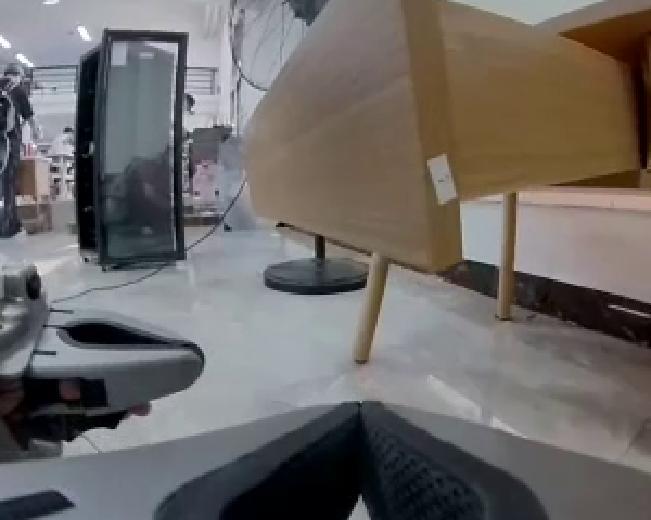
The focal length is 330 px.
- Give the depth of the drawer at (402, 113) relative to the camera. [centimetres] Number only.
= 10.0
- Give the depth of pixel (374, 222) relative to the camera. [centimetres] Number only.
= 13.4
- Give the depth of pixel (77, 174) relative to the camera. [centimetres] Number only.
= 147.5
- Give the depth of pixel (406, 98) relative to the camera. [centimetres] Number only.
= 9.7
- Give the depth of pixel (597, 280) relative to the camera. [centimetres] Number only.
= 60.6
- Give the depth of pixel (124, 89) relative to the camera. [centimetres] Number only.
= 123.5
